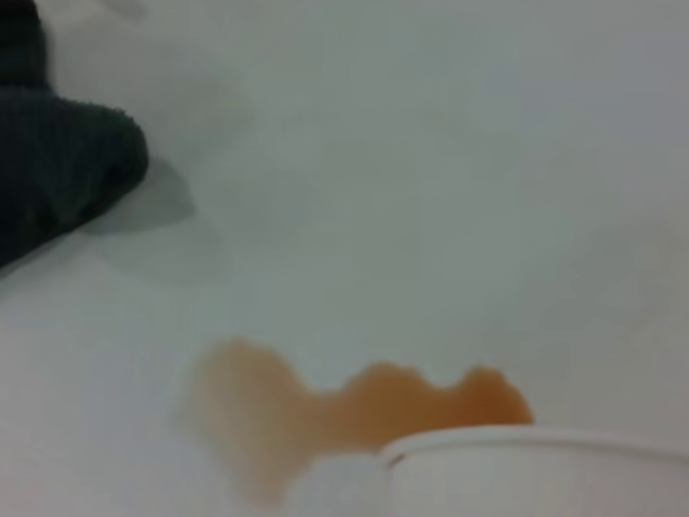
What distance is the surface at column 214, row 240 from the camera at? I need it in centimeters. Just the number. 27.7
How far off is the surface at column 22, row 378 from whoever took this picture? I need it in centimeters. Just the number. 25.8
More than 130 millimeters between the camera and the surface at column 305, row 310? yes
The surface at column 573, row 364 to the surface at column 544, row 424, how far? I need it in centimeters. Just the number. 1.9
